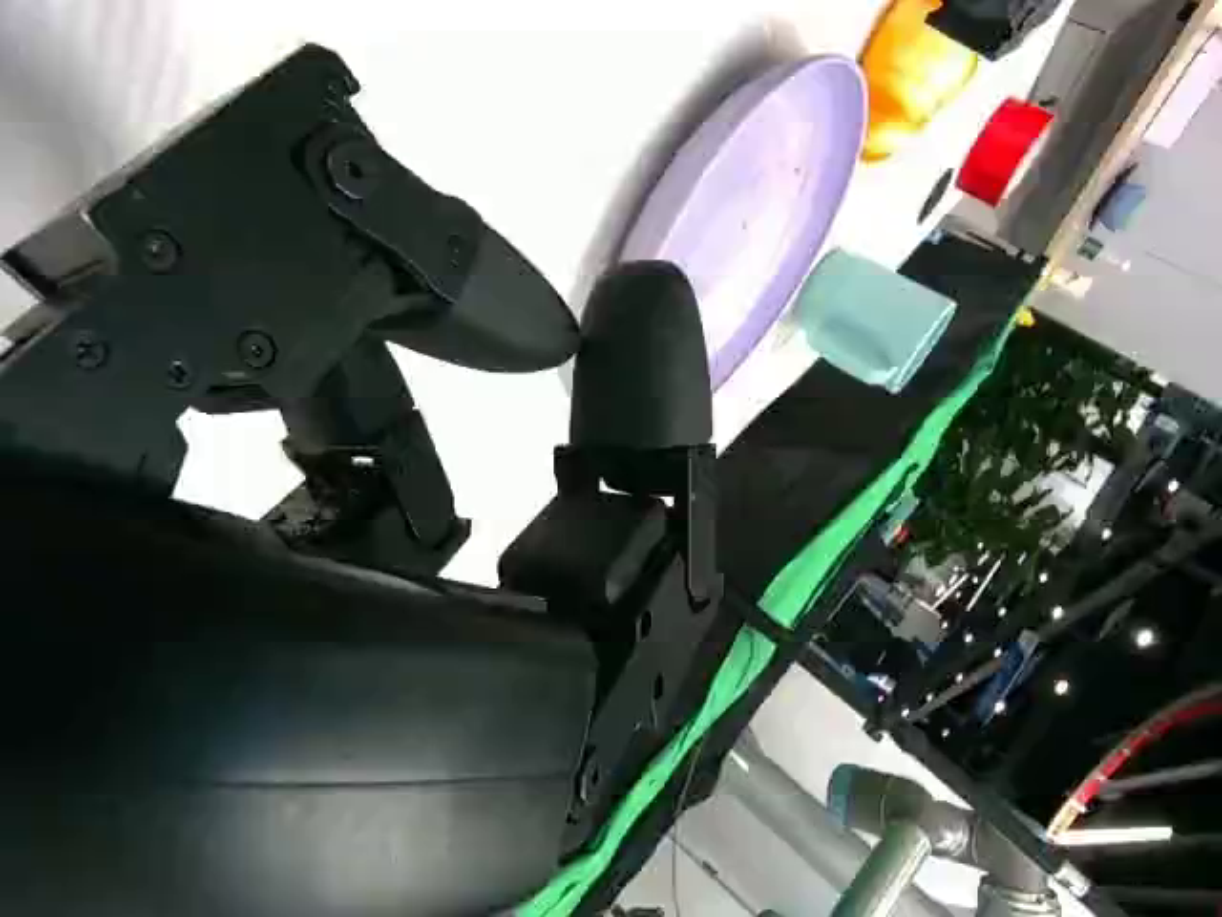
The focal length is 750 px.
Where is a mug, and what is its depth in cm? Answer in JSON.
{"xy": [871, 316], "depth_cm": 52.5}
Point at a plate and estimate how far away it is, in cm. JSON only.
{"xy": [764, 191], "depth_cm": 37.7}
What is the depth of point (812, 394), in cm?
103.0
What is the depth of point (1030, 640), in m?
4.670
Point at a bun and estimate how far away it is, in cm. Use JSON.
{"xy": [905, 69], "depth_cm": 37.9}
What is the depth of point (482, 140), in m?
0.212
